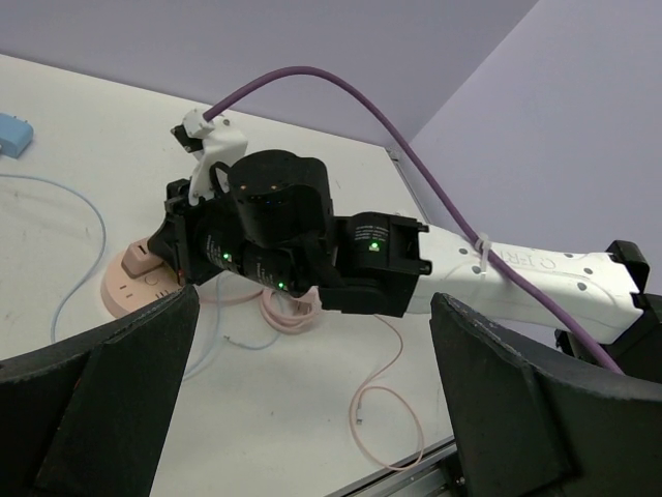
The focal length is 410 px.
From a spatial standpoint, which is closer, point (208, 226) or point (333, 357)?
point (208, 226)

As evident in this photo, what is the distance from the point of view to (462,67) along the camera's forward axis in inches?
37.59

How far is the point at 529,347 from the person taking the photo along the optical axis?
0.093 m

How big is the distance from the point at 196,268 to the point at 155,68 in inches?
19.17

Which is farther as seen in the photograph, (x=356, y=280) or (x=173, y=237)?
(x=173, y=237)

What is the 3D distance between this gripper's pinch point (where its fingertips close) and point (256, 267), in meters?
0.202

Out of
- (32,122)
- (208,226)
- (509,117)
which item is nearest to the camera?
(208,226)

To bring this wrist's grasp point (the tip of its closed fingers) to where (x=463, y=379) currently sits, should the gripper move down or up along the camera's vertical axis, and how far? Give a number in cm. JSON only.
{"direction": "down", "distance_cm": 1.8}

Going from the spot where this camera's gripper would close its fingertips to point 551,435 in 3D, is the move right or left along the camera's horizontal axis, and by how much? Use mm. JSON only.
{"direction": "right", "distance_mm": 44}

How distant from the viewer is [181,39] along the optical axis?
668mm

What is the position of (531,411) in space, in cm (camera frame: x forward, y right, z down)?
(7.5, 3.8, 3.0)

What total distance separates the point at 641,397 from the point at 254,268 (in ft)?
1.018

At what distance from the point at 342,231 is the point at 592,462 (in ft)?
0.959

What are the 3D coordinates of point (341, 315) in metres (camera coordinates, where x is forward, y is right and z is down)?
(0.670, 0.020, 0.106)

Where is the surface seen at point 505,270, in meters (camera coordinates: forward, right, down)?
(0.317, 0.138, 0.015)

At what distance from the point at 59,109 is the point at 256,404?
0.514 m

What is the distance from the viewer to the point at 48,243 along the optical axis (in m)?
0.476

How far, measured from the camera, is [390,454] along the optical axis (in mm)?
572

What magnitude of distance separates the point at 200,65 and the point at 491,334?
76.3 cm

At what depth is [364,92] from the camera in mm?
911

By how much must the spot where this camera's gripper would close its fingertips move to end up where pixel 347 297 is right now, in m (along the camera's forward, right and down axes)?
(0.170, 0.020, 0.019)

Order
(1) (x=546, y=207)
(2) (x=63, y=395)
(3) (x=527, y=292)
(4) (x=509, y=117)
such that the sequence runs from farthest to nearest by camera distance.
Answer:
(4) (x=509, y=117), (1) (x=546, y=207), (3) (x=527, y=292), (2) (x=63, y=395)

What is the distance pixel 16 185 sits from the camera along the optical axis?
1.619ft

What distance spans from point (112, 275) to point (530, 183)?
82.2 centimetres

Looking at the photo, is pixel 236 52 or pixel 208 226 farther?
pixel 236 52

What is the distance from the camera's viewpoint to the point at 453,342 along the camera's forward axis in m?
0.122

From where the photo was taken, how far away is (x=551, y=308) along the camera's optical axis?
312mm
